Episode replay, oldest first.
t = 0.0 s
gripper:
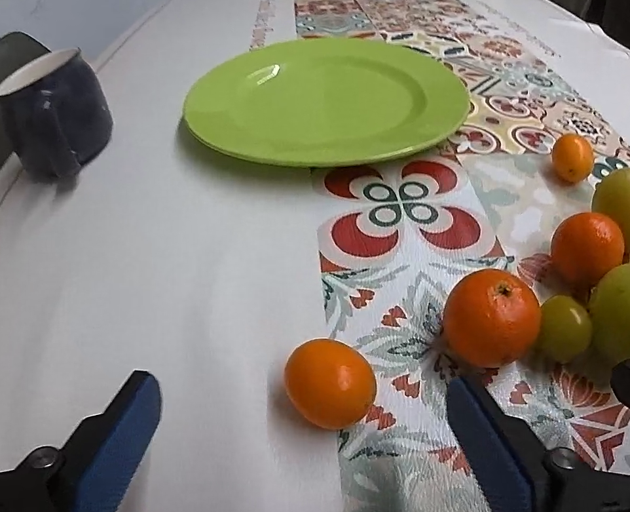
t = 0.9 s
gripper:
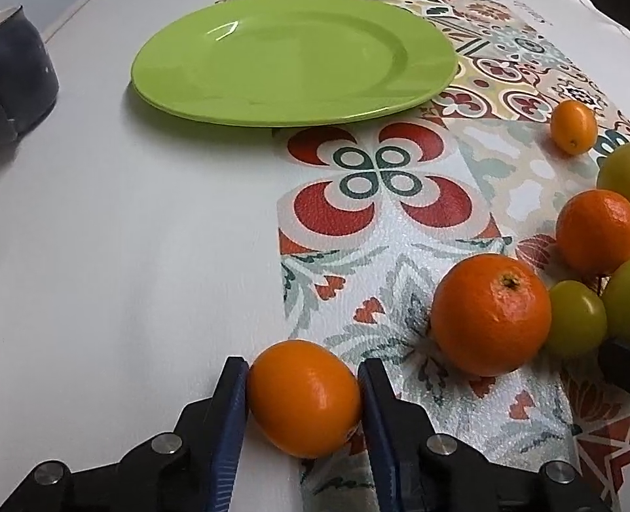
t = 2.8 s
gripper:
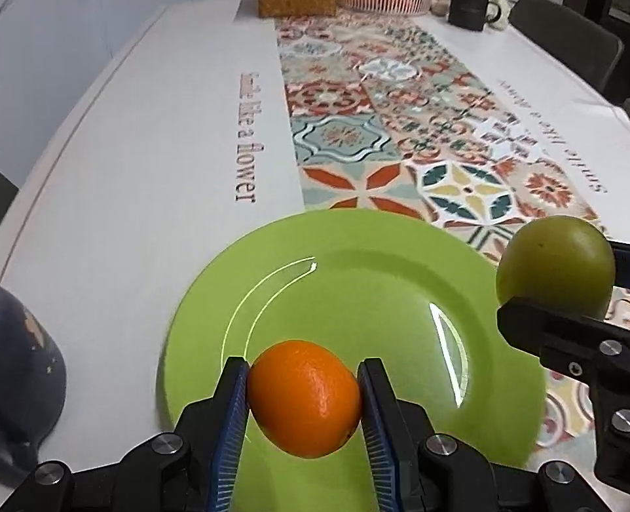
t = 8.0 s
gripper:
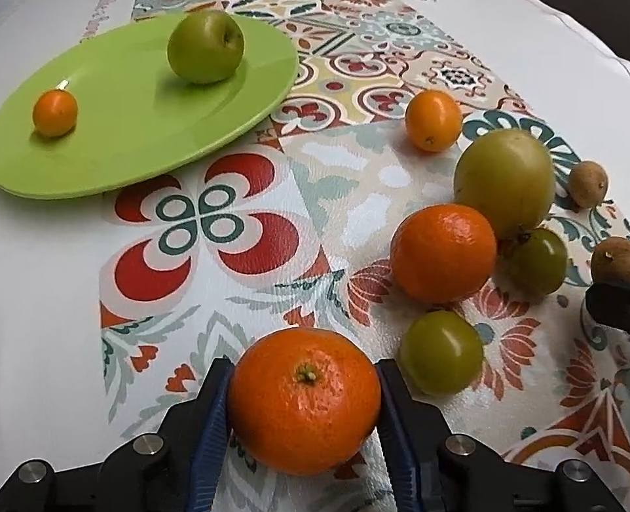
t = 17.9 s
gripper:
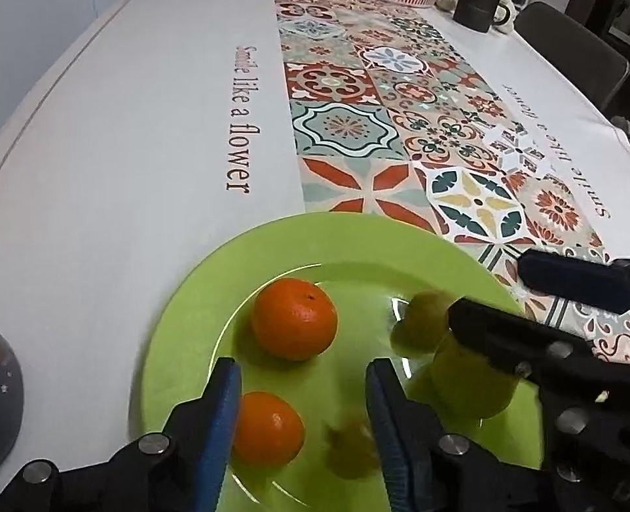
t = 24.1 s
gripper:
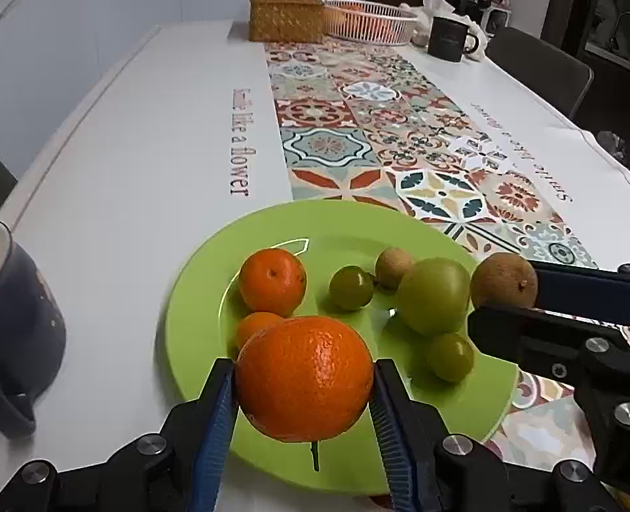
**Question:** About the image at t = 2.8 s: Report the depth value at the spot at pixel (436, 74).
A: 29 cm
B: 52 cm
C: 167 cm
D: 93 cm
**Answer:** B

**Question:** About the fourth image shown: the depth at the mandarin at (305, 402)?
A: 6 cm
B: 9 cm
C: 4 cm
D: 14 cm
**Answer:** B

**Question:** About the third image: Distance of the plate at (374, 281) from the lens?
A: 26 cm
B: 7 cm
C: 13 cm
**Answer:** A

